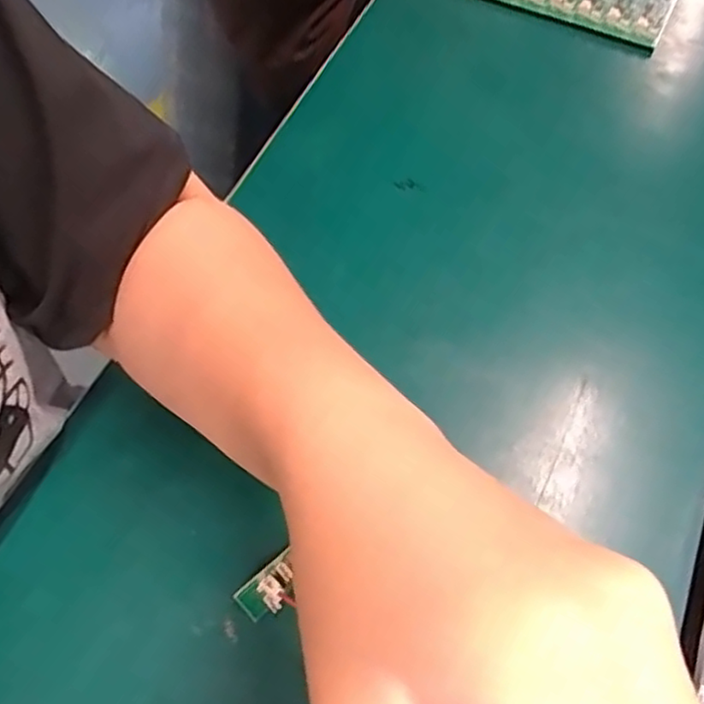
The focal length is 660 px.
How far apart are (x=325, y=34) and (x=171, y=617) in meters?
0.673

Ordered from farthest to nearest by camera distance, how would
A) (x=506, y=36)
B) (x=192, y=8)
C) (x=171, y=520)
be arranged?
(x=192, y=8)
(x=506, y=36)
(x=171, y=520)

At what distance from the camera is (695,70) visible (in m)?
0.500

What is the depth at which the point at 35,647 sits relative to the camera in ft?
0.900

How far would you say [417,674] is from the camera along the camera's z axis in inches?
4.02

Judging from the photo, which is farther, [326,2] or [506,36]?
[326,2]

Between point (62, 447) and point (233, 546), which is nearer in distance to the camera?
point (233, 546)

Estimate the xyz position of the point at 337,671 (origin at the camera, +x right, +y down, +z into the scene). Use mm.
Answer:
(-2, 57, 113)

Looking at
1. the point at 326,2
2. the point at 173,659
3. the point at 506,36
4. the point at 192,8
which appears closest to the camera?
the point at 173,659

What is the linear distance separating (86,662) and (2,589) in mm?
50

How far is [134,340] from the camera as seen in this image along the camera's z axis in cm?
27.5

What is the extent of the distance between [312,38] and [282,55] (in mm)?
41

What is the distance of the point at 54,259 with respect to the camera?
0.831 ft

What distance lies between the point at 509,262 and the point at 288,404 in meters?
0.365

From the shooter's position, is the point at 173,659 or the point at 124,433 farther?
the point at 124,433

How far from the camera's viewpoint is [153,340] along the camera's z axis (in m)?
0.258

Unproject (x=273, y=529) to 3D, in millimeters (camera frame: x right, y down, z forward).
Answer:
(-33, 77, 285)

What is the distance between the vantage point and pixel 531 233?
48.7 centimetres

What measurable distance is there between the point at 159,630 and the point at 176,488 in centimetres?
6.2

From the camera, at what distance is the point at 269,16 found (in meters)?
0.782

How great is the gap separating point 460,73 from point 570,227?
0.150 m

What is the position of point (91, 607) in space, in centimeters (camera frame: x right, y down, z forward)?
(-10.9, 10.9, 28.3)

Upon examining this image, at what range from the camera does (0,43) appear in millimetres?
222
